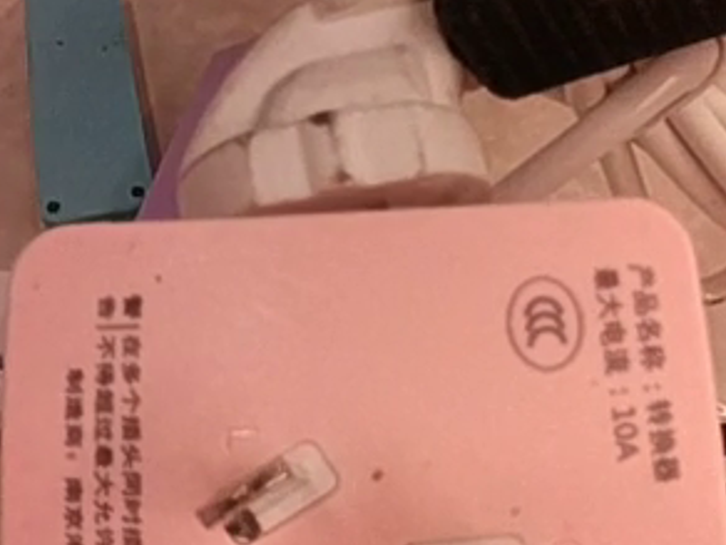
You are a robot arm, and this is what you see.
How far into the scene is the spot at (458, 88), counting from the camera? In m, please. 0.094
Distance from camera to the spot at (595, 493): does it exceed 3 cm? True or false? true
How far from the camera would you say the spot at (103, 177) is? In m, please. 0.357
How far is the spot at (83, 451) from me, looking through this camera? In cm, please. 6.7
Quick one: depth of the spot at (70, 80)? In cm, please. 38.1
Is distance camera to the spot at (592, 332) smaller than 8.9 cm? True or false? true
